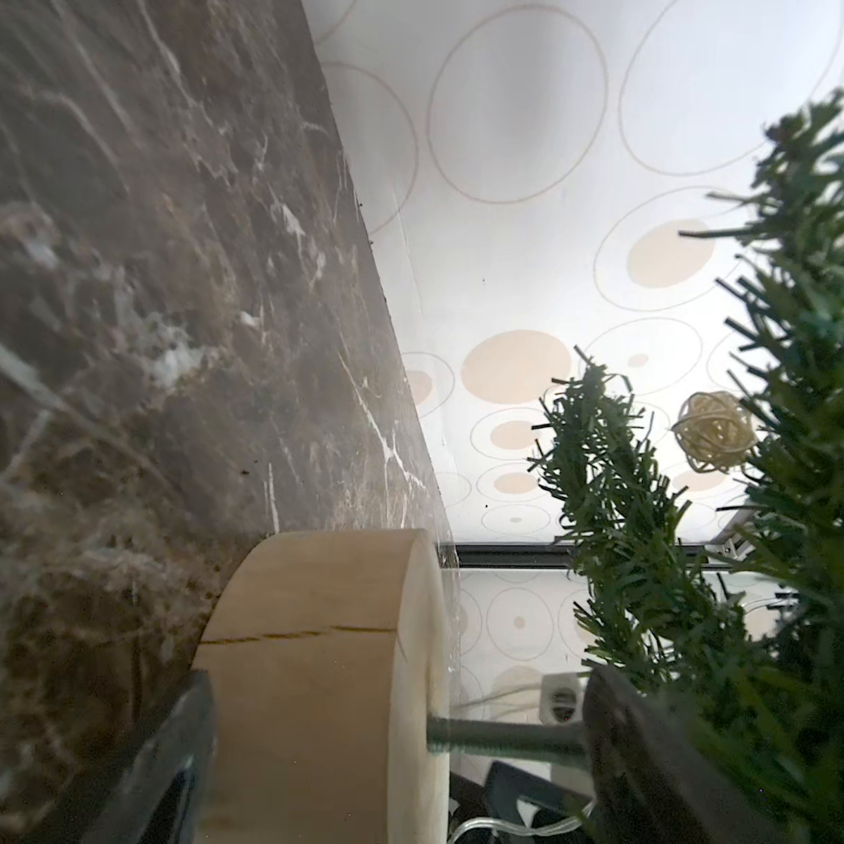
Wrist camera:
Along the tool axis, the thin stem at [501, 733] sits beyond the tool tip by 2.2cm.
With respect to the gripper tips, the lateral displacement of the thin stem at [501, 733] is 3.1cm right.
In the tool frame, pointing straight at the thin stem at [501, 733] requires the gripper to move down.
